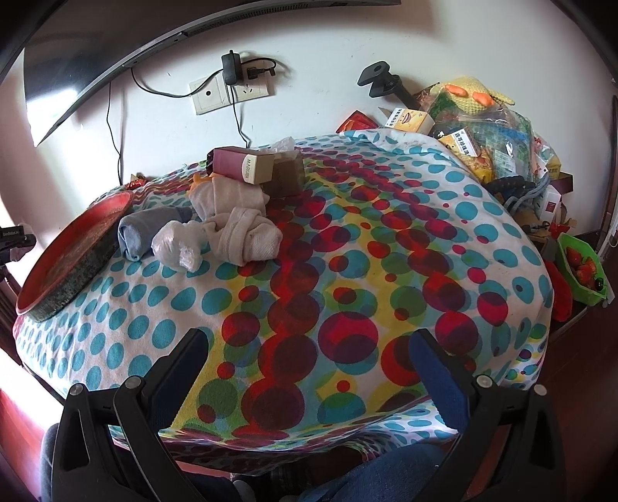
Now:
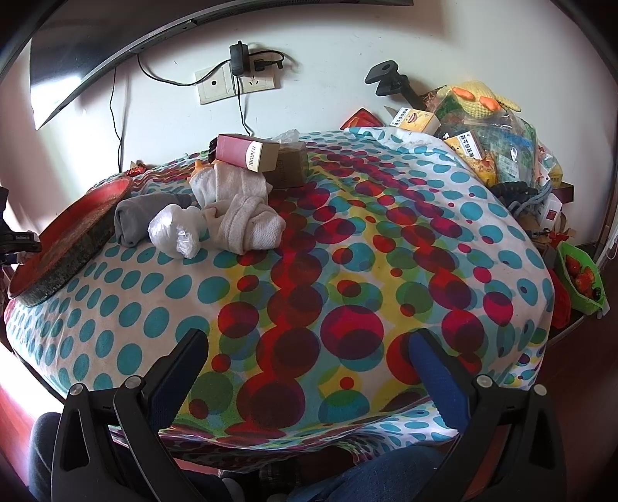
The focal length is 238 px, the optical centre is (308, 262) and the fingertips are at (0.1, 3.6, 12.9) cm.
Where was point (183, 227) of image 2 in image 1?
[185, 243]
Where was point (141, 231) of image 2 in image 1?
[145, 246]
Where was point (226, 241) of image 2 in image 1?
[227, 253]
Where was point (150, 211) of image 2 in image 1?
[152, 226]
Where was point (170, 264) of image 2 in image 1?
[174, 277]
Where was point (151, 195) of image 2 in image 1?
[152, 210]
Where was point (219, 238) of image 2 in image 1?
[219, 251]
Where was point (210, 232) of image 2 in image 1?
[210, 245]
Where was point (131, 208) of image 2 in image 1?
[134, 223]
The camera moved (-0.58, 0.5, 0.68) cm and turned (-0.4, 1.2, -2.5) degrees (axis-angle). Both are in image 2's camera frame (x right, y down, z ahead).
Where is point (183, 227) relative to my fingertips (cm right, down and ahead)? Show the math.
Match in image 1: (185, 243)
Lens distortion: too large to triangulate
Depth by eye ≈ 15.1 cm
Right of the camera ≈ -8.8 cm
Down from the camera ≈ -2.5 cm
From the fingertips = (right, down, depth) − fingertips = (-8.8, -2.5, 15.1) − (0.1, 3.6, 12.9) = (-8.9, -6.1, 2.2) cm
Would the fingertips close on that exact spot? no
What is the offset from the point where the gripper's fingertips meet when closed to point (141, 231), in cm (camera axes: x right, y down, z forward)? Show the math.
Match in image 1: (145, 246)
Lens distortion: too large to triangulate
Depth by eye ≈ 21.0 cm
Right of the camera ≈ -18.0 cm
Down from the camera ≈ -3.3 cm
From the fingertips = (right, down, depth) − fingertips = (-18.0, -3.3, 21.0) − (0.1, 3.6, 12.9) = (-18.1, -6.9, 8.1) cm
Would the fingertips close on that exact spot? no
